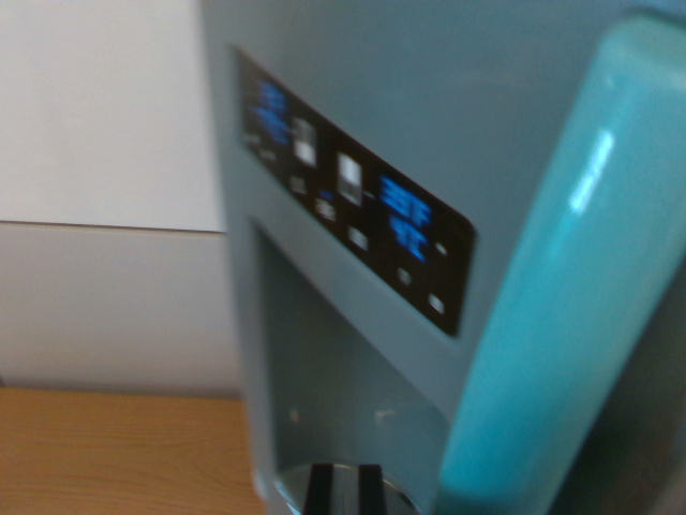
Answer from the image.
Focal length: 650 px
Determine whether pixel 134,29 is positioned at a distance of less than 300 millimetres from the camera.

no

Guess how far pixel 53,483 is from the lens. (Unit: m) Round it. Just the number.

0.53

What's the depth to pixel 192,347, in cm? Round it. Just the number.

57

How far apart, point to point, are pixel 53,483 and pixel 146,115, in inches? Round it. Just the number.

12

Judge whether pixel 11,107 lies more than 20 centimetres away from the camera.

yes

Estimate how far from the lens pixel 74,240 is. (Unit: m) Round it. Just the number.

0.50

